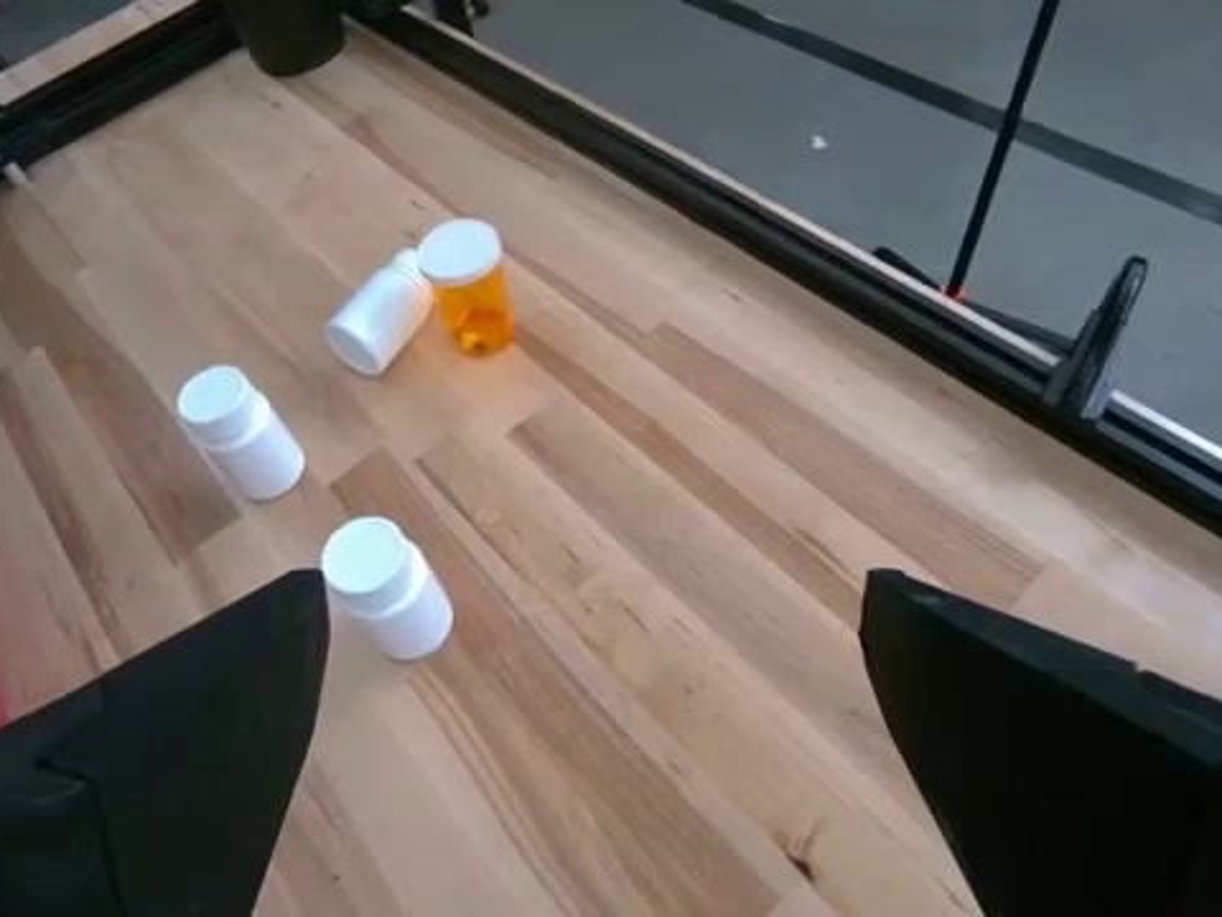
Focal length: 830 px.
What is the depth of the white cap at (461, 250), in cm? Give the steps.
True size ~ 4.1 cm
Endpoints: (421, 264), (496, 239)
Size in the image = sqrt((496 - 421)**2 + (264 - 239)**2) = 79 px
Depth = focal length * true size / size in the image = 830 * 4.1 / 79 = 43.1 cm
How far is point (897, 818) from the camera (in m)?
0.312
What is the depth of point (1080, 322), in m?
1.434
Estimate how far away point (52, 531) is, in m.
0.463
